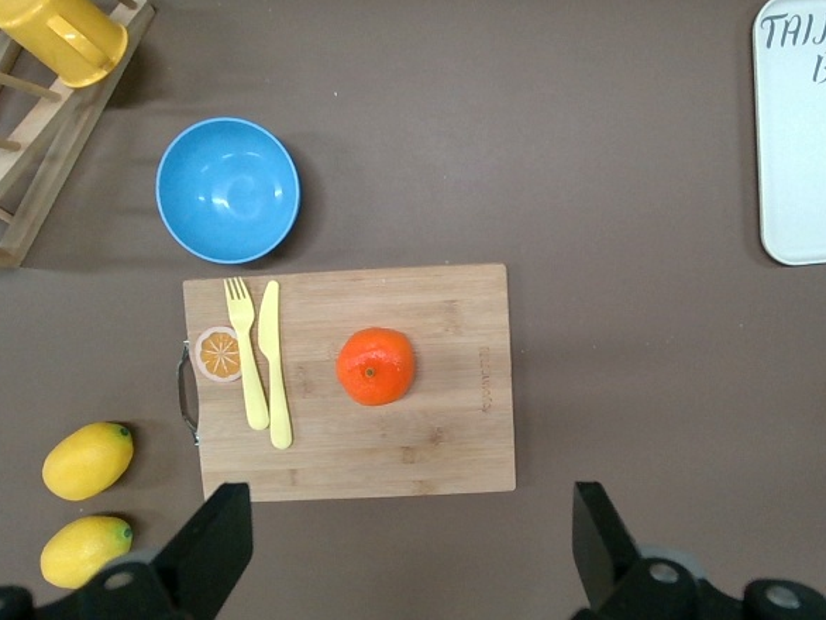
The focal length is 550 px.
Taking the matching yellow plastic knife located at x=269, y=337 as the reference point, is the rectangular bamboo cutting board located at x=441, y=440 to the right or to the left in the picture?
Right.
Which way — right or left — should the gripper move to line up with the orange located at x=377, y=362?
Left.
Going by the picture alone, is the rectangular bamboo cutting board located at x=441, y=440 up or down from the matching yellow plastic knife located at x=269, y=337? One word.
Down.
